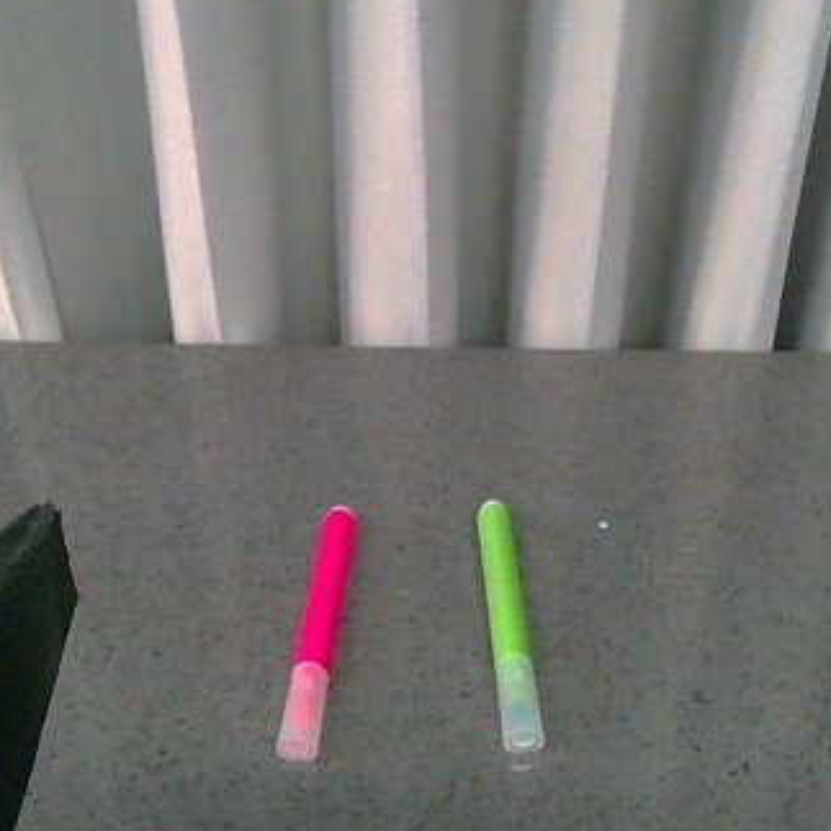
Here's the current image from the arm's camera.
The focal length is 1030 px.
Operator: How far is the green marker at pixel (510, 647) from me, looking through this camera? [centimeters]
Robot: About 42.3 cm
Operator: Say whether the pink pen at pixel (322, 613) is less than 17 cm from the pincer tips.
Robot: No
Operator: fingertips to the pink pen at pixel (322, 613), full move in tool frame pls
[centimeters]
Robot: 3.7 cm left, 26.2 cm down and 23.9 cm forward
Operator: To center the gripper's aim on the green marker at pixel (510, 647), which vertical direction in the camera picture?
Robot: Down
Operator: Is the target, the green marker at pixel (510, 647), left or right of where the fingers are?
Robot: Right
